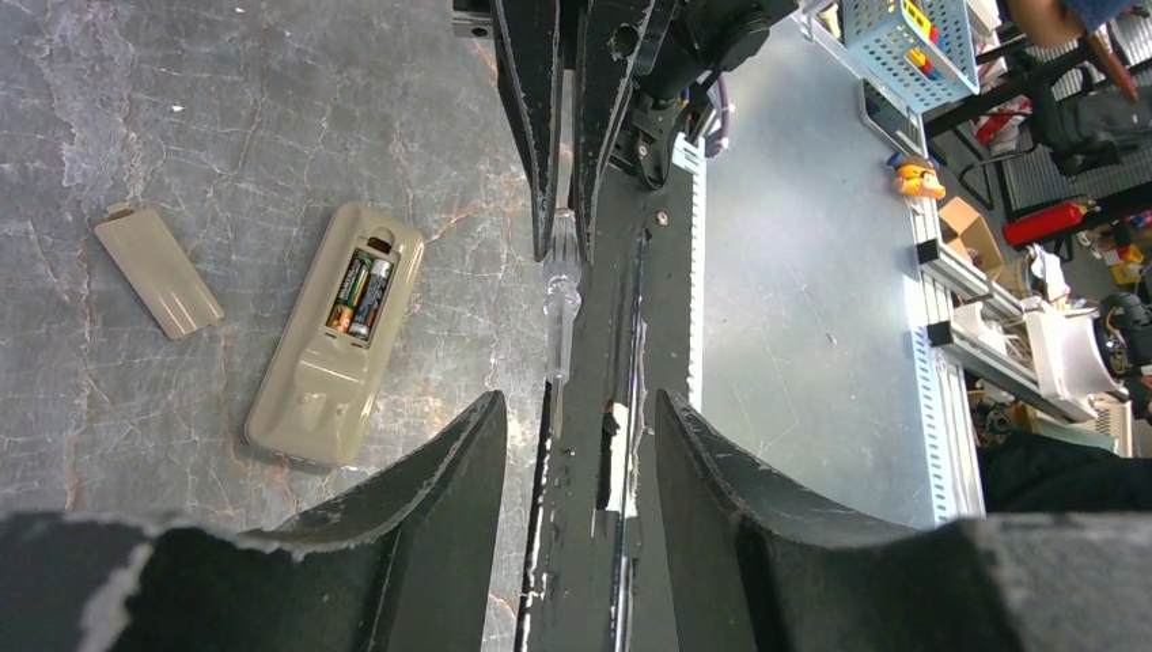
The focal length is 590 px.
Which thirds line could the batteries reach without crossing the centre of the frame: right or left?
Left.
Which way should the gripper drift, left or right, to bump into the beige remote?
Left.
